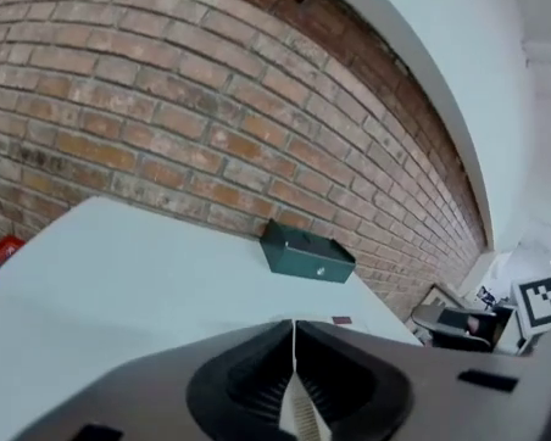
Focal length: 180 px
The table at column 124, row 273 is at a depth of 23.8 centimetres.
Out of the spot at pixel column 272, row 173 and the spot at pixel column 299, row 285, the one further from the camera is the spot at pixel column 272, row 173.
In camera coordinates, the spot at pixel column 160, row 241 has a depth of 34.5 centimetres.
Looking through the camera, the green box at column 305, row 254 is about 41.7 centimetres away.
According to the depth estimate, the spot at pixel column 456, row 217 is 88.8 centimetres from the camera.
